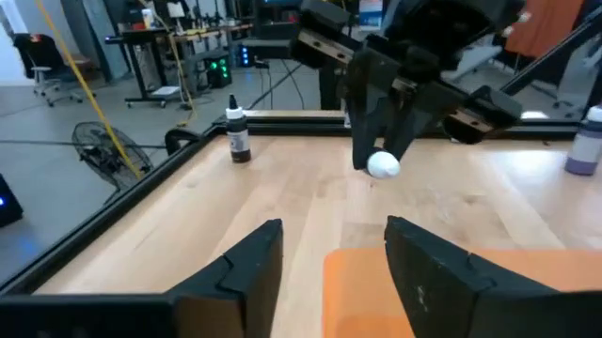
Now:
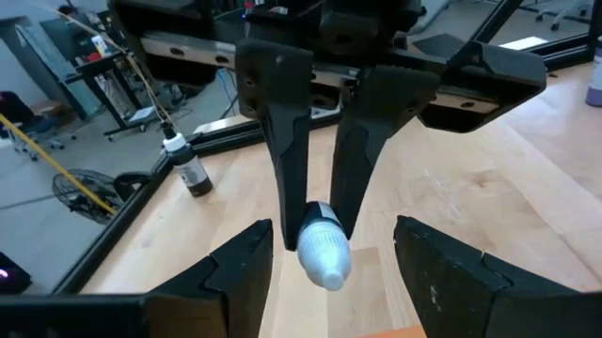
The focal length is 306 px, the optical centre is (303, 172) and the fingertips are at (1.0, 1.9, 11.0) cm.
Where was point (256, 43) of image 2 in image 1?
[372, 51]
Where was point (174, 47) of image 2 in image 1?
[316, 41]
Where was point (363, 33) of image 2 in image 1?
[430, 62]
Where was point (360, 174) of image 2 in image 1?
[406, 139]
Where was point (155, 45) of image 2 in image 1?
[306, 36]
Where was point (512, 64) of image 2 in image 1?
[505, 102]
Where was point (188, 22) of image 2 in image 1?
[328, 29]
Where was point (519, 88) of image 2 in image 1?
[507, 119]
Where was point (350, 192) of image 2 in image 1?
[399, 147]
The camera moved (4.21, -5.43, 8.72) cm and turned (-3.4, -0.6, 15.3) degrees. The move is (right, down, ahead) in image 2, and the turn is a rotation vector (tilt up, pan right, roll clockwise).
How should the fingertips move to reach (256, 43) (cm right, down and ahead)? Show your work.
In image 1: (372, 51)
Lens distortion: small
Without the rotation = (372, 51) rotated by (3.4, 0.6, -15.3) degrees = (339, 14)
Parallax in x = 339 - 256 = 83 px
Pixels from centre = 339 - 303 = 36 px
Depth = (focal length × move right - pixels from centre × move ahead) / parallax = (306 × 4.21 - 36 × 8.72) / 83 = (1288.26 - 313.92) / 83 = 974.34 / 83 = 11.7 cm
Right of the camera = (x - centre x) × depth / focal length = (256 - 303) × 11.7 / 306 = -1.8 cm
Down from the camera = (y - centre y) × depth / focal length = (43 - 172) × 11.7 / 306 = -4.9 cm
Offset = (right, down, depth) - fingertips = (-1.8, -4.9, 11.7) - (1.0, 1.9, 11.0) = (-2.8, -6.8, 0.7) cm
Between the fingers? no
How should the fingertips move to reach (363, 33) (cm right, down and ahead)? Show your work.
In image 1: (430, 62)
Lens distortion: small
Without the rotation = (430, 62) rotated by (3.4, 0.6, -15.3) degrees = (400, 9)
Parallax in x = 400 - 363 = 37 px
Pixels from centre = 400 - 303 = 97 px
Depth = (focal length × move right - pixels from centre × move ahead) / parallax = (306 × 4.21 - 97 × 8.72) / 37 = (1288.26 - 845.84) / 37 = 442.42 / 37 = 12.0 cm
Right of the camera = (x - centre x) × depth / focal length = (363 - 303) × 12.0 / 306 = 2.4 cm
Down from the camera = (y - centre y) × depth / focal length = (33 - 172) × 12.0 / 306 = -5.5 cm
Offset = (right, down, depth) - fingertips = (2.4, -5.5, 12.0) - (1.0, 1.9, 11.0) = (1.4, -7.4, 1.0) cm
Between the fingers? no
